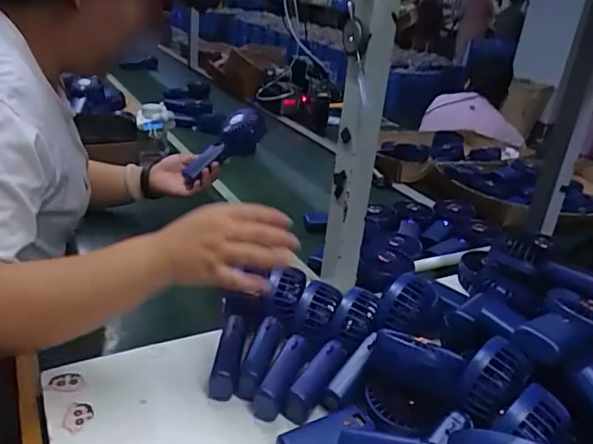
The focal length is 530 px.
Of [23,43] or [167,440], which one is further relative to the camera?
[23,43]

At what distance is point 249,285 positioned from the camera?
53.1 cm

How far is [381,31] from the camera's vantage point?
0.630 meters

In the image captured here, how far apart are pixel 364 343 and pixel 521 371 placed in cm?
15.7

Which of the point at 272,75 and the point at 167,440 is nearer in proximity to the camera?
the point at 167,440

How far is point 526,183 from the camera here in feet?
4.412

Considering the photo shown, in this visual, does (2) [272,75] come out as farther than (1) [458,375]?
Yes

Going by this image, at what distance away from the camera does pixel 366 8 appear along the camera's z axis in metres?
0.624

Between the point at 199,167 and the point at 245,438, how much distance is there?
58.5 centimetres

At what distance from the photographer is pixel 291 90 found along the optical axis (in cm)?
225.7

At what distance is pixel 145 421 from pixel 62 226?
0.342 metres

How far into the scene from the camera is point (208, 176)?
3.242 ft

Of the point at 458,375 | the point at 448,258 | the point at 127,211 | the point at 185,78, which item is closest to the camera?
the point at 458,375

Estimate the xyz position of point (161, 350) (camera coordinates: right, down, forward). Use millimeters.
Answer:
(-162, 155, 636)

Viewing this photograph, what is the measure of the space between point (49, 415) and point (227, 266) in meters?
0.229

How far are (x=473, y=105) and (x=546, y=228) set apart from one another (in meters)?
1.692

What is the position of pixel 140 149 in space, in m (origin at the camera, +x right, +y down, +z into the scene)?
(-0.387, -0.180, 1.310)

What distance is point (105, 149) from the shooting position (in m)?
1.315

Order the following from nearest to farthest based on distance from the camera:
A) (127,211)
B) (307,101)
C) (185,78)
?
(127,211)
(307,101)
(185,78)

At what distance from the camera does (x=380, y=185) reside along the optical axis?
55.80 inches

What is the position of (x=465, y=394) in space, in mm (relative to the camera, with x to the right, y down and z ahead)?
(158, 162, 495)

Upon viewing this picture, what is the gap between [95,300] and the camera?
1.689 ft

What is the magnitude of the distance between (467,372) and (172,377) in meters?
0.315
